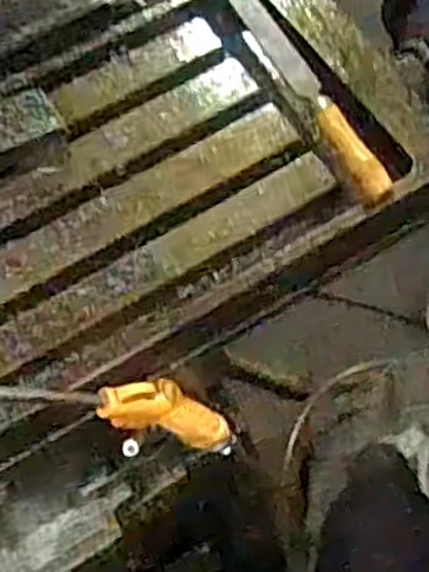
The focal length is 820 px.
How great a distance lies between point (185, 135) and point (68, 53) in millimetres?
114

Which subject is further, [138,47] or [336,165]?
[138,47]

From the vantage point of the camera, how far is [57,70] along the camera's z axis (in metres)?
0.601

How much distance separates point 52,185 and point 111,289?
0.092 meters

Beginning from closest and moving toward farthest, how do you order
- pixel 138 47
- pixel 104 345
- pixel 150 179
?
pixel 104 345
pixel 150 179
pixel 138 47

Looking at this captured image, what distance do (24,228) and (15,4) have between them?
0.169m

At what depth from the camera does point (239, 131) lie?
56.1 cm

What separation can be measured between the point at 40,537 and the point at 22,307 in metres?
0.202

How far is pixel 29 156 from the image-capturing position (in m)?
0.572

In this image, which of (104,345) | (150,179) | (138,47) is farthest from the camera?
(138,47)

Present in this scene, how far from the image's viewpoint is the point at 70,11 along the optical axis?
1.997ft

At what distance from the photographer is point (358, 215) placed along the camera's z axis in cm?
51.4

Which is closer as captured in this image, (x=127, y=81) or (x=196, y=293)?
(x=196, y=293)

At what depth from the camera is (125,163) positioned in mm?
563

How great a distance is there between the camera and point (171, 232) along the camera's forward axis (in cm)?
53.3

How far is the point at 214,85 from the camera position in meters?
0.582

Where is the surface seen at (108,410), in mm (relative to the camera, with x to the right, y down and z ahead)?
(-63, 74, 490)

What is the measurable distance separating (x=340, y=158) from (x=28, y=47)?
240 millimetres

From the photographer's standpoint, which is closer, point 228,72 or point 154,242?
point 154,242

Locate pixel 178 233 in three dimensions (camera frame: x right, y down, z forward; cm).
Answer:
(-2.3, -3.3, 53.2)

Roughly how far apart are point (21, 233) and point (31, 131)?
0.065 meters

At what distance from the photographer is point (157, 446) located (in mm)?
627

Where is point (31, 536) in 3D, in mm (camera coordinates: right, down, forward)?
(-137, 188, 613)
